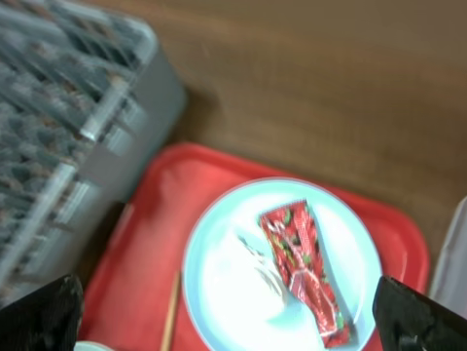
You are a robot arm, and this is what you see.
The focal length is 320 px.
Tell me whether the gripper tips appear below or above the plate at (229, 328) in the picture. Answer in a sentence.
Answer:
The gripper tips appear above the plate at (229, 328) in the picture.
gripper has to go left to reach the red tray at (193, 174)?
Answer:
yes
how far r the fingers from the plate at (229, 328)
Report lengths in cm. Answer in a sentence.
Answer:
It's 23.8 cm.
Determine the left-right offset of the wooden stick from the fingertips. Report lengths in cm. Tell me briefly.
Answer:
Approximately 5.9 cm left.
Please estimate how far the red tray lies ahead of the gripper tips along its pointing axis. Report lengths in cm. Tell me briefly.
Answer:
Looks like 26.2 cm.
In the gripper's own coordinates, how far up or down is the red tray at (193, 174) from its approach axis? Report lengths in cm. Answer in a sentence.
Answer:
Shift 8.1 cm down.
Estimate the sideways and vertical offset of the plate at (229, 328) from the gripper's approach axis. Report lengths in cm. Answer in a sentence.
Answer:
Shift 0.1 cm right and 19.0 cm down.
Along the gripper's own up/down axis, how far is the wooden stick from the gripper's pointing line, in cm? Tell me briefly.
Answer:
19.6 cm down relative to the gripper axis.
